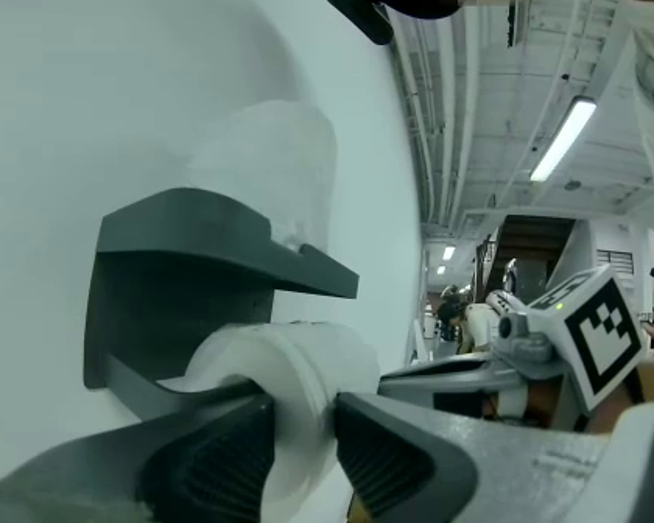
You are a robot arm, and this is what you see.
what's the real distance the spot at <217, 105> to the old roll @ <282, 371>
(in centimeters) ~20.2 cm
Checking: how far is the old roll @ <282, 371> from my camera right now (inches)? ~3.8 in
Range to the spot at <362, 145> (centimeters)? ~54.6 cm
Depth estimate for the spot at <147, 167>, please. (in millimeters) ~116 mm
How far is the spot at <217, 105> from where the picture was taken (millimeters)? ~161 mm
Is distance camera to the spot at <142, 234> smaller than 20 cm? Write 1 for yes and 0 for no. 1
